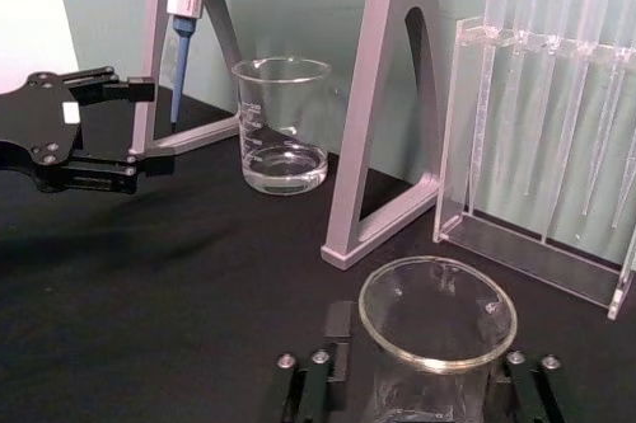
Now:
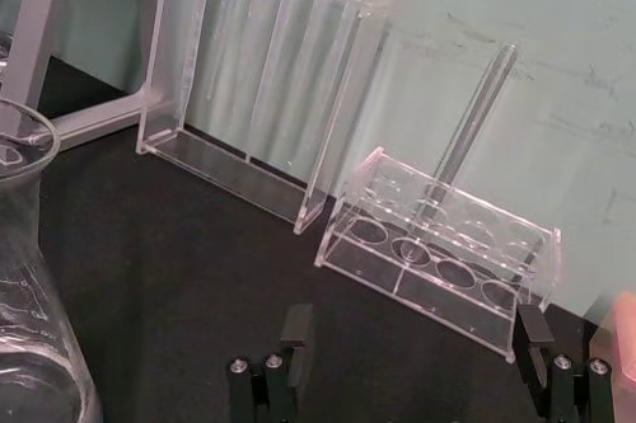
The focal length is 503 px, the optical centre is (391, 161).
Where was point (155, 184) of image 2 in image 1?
hidden
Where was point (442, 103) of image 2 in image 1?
out of view
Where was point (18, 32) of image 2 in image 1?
[345, 153]
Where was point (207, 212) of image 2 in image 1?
[518, 301]
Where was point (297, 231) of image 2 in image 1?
[611, 316]
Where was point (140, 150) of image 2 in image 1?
[437, 239]
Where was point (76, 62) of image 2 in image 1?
hidden
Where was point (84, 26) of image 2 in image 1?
hidden
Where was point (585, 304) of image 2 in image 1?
out of view
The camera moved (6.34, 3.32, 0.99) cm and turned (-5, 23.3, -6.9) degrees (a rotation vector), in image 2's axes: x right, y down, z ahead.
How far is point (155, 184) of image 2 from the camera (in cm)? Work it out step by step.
In image 1: hidden, so can't triangulate
Estimated depth ≈ 37.5 cm
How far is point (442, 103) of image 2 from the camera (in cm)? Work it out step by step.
In image 1: out of view, so can't triangulate
Estimated depth ≈ 39.2 cm
